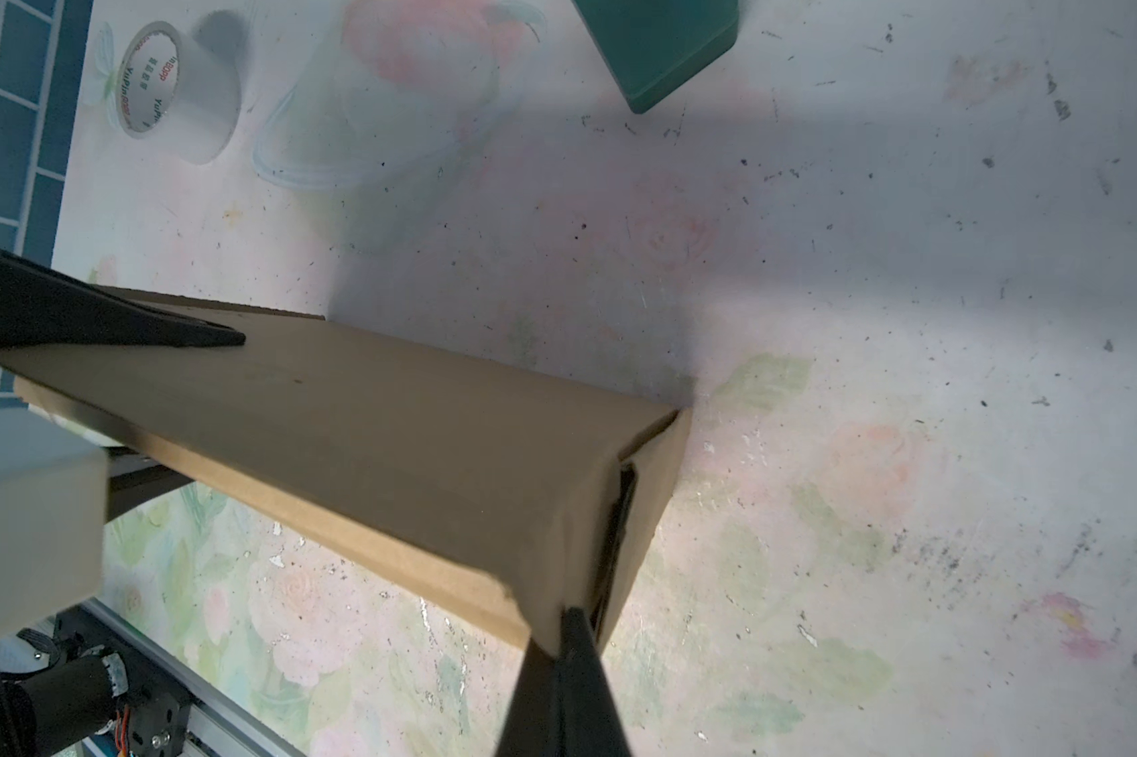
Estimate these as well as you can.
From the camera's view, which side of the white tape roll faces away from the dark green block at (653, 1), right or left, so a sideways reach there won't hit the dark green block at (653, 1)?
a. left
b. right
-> a
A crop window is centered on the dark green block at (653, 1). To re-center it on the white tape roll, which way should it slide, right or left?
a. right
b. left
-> b
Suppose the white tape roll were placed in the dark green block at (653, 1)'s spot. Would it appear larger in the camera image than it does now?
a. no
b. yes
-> b
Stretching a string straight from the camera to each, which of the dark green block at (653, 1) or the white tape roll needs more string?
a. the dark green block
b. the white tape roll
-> b
